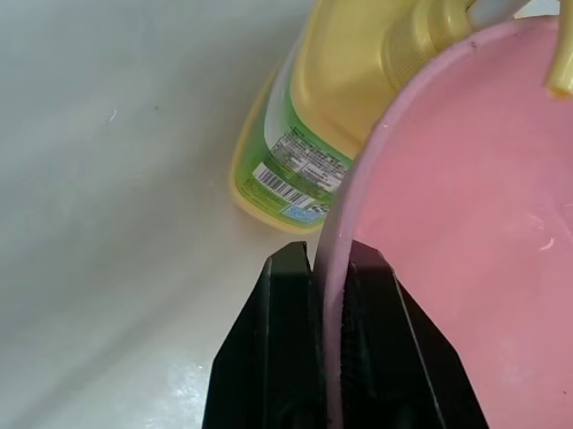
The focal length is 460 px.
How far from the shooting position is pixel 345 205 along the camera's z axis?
0.075 metres

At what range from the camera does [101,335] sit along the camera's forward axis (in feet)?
0.738

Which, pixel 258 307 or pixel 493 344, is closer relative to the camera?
pixel 258 307

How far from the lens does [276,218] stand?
221mm

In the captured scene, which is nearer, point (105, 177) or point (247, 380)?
point (247, 380)

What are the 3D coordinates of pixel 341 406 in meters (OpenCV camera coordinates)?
(0.008, 0.029, 0.069)

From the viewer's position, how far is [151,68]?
0.263 m

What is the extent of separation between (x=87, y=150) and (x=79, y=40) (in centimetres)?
6.7

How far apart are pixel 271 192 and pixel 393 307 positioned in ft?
0.441

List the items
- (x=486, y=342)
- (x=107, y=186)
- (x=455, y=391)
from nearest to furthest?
(x=455, y=391) < (x=486, y=342) < (x=107, y=186)

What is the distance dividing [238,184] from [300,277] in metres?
0.155

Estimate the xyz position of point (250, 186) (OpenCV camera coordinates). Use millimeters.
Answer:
(-16, -13, 209)

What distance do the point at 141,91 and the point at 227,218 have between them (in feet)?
0.287

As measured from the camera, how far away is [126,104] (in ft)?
0.833

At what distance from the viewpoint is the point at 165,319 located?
234 mm

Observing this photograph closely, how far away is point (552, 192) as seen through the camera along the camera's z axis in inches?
5.36

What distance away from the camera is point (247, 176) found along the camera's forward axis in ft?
0.684
